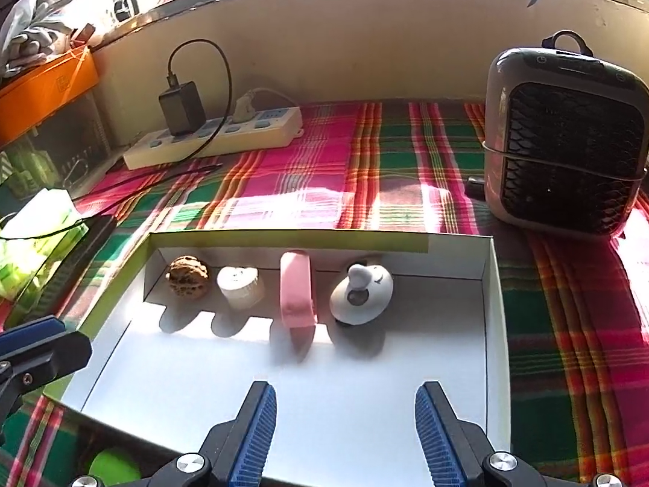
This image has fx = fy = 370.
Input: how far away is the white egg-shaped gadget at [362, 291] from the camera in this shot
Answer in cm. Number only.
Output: 20.3
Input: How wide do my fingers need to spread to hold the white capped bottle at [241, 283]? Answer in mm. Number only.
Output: 28
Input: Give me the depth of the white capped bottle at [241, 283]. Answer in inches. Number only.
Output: 8.8
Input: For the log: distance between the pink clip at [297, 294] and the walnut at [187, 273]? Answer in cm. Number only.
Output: 8.2
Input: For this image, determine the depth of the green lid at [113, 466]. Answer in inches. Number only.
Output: 5.4
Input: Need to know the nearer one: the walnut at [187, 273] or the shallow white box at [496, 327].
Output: shallow white box
